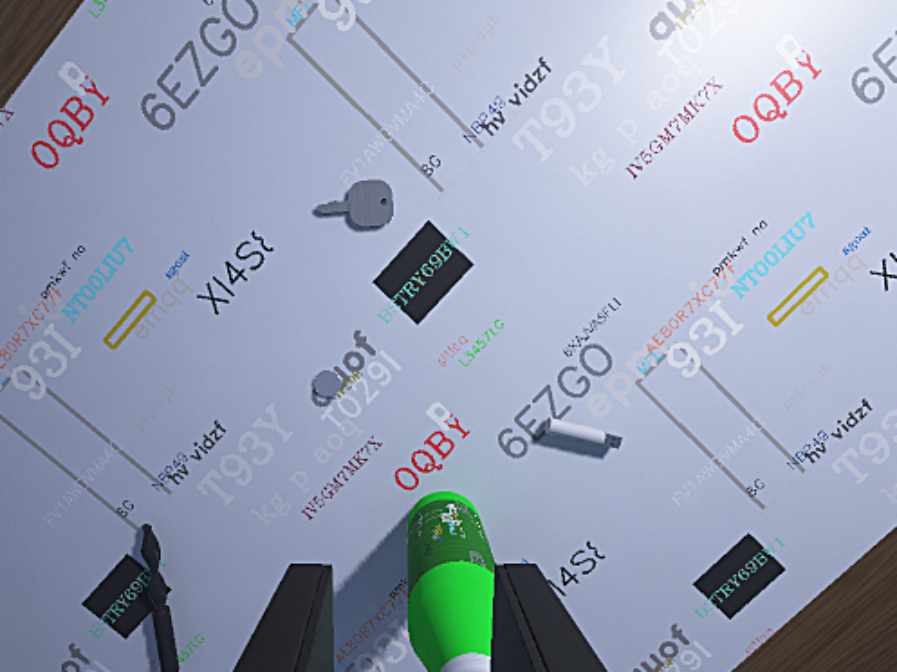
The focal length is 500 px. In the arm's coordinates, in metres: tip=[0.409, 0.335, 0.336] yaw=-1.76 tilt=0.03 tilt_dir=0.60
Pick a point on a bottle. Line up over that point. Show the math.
Bottle: pixel (453, 615)
Going straight down, the gripper lands at: (407, 393)
Gap right in the picture ~ 0.021 m
Gap up in the picture ~ -0.076 m
Picture right, in the arm's axes = (cos(yaw), sin(yaw)) = (cos(-1.76), sin(-1.76)) = (-0.188, -0.982)
Picture up, in the arm's axes = (-sin(yaw), cos(yaw)) = (0.982, -0.188)
Move = gap right * picture right + gap up * picture up = 0.021 * (-0.188, -0.982) + (-0.076) * (0.982, -0.188) = (-0.079, -0.006) m
Goal = tip + move = (0.409, 0.335) + (-0.079, -0.006) = (0.330, 0.329) m
Length of the move = sqrt((-0.079)**2 + (-0.006)**2) = 0.079 m
Lined up before moving (within 0.02 m)? 0.079 >= 0.02, so no
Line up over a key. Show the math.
Key: pixel (365, 205)
Going straight down, the gripper lands at: (407, 393)
Gap right in the picture ~ -0.028 m
Gap up in the picture ~ 0.121 m
Picture right, in the arm's axes = (cos(yaw), sin(yaw)) = (cos(-1.76), sin(-1.76)) = (-0.188, -0.982)
Picture up, in the arm's axes = (-sin(yaw), cos(yaw)) = (0.982, -0.188)
Move = gap right * picture right + gap up * picture up = -0.028 * (-0.188, -0.982) + 0.121 * (0.982, -0.188) = (0.124, 0.005) m
Goal = tip + move = (0.409, 0.335) + (0.124, 0.005) = (0.533, 0.340) m
Length of the move = sqrt(0.124**2 + 0.005**2) = 0.124 m
Lined up before moving (within 0.02 m)? 0.124 >= 0.02, so no
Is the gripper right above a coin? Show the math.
Coin: pixel (327, 383)
Going straight down, the gripper lands at: (407, 393)
Gap right in the picture ~ -0.054 m
Gap up in the picture ~ 0.006 m
Picture right, in the arm's axes = (cos(yaw), sin(yaw)) = (cos(-1.76), sin(-1.76)) = (-0.188, -0.982)
Picture up, in the arm's axes = (-sin(yaw), cos(yaw)) = (0.982, -0.188)
Move = gap right * picture right + gap up * picture up = -0.054 * (-0.188, -0.982) + 0.006 * (0.982, -0.188) = (0.016, 0.052) m
Goal = tip + move = (0.409, 0.335) + (0.016, 0.052) = (0.425, 0.387) m
Length of the move = sqrt(0.016**2 + 0.052**2) = 0.054 m
Lined up (within 0.02 m)? 0.054 >= 0.02, so no
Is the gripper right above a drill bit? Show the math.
Drill bit: pixel (161, 607)
Going straight down, the gripper lands at: (407, 393)
Gap right in the picture ~ -0.170 m
Gap up in the picture ~ -0.153 m
Picture right, in the arm's axes = (cos(yaw), sin(yaw)) = (cos(-1.76), sin(-1.76)) = (-0.188, -0.982)
Picture up, in the arm's axes = (-sin(yaw), cos(yaw)) = (0.982, -0.188)
Move = gap right * picture right + gap up * picture up = -0.170 * (-0.188, -0.982) + (-0.153) * (0.982, -0.188) = (-0.118, 0.196) m
Goal = tip + move = (0.409, 0.335) + (-0.118, 0.196) = (0.291, 0.531) m
Length of the move = sqrt((-0.118)**2 + 0.196**2) = 0.229 m
Lined up (within 0.02 m)? 0.229 >= 0.02, so no
